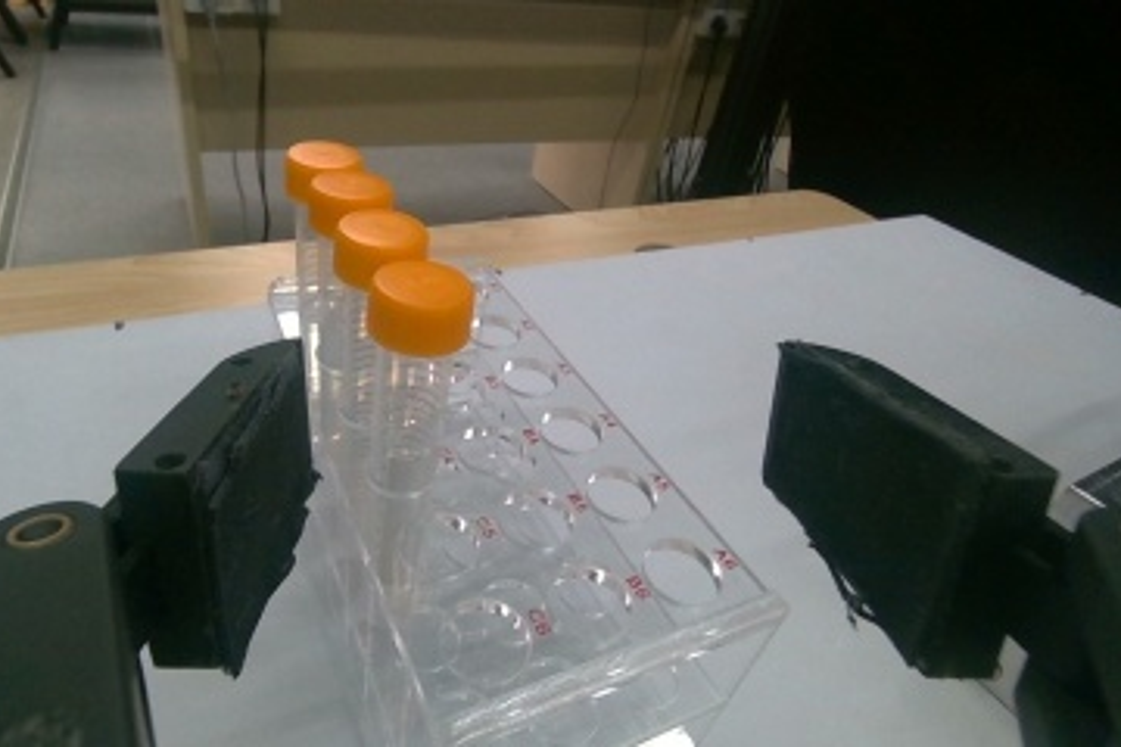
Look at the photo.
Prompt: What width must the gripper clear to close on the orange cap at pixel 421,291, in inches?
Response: 0.8 inches

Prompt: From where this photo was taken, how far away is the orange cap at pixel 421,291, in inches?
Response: 5.1 inches

